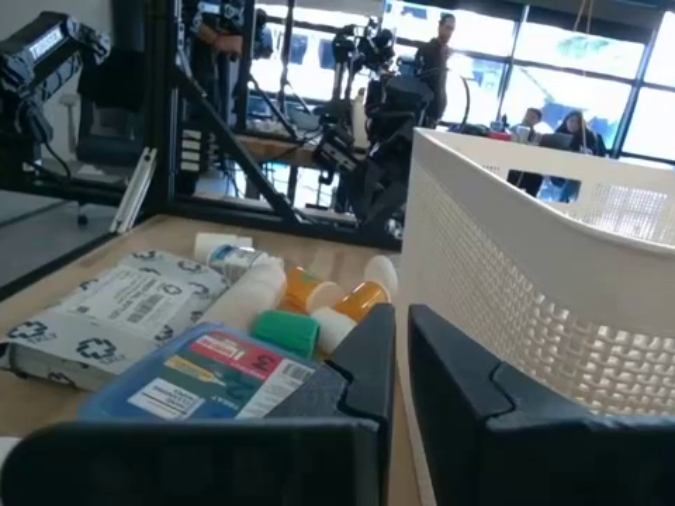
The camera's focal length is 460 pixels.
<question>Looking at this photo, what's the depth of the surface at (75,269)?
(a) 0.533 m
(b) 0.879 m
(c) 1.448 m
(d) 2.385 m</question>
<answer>a</answer>
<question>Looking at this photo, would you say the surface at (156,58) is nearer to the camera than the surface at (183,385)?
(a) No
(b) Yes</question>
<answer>a</answer>
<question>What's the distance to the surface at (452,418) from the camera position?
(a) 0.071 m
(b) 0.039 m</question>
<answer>a</answer>
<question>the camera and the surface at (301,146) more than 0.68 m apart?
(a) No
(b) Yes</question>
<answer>b</answer>
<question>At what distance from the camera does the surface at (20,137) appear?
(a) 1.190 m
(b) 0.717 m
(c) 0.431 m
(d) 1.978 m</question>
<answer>b</answer>
